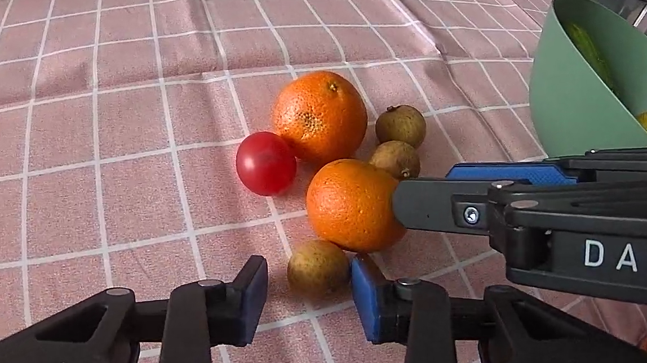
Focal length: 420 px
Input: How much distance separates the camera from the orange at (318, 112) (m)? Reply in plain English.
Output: The orange at (318, 112) is at a depth of 0.19 meters.
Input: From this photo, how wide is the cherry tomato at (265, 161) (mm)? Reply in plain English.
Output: The cherry tomato at (265, 161) is roughly 28 millimeters across.
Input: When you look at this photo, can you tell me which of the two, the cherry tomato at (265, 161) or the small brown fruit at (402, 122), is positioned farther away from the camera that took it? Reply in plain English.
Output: Ranking the cherry tomato at (265, 161) and the small brown fruit at (402, 122) by depth, the farther comes out as the small brown fruit.
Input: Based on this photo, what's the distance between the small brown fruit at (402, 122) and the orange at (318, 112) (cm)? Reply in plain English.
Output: The estimated distance from the orange at (318, 112) to the small brown fruit at (402, 122) is 5 centimeters.
